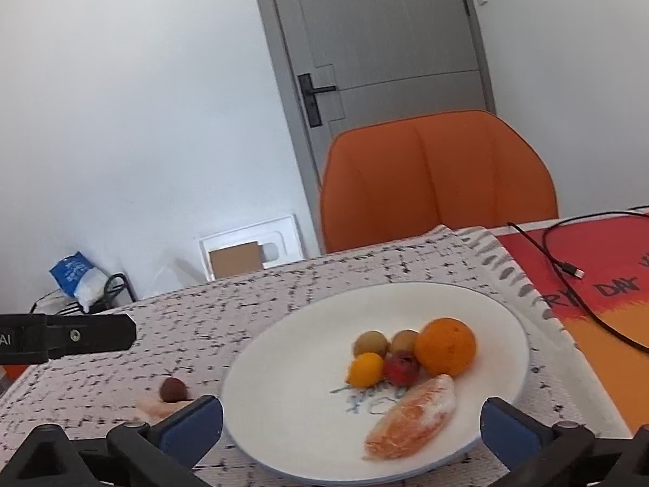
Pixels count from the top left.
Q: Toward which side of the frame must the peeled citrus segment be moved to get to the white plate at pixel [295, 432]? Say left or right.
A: Left.
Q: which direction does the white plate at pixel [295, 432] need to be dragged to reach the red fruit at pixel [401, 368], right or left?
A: Right.
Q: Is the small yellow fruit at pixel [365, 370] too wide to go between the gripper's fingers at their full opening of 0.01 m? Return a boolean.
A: True
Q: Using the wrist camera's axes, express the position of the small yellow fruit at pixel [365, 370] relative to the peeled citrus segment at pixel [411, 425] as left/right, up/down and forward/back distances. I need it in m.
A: 0.023 m to the left, 0.022 m up and 0.060 m forward.
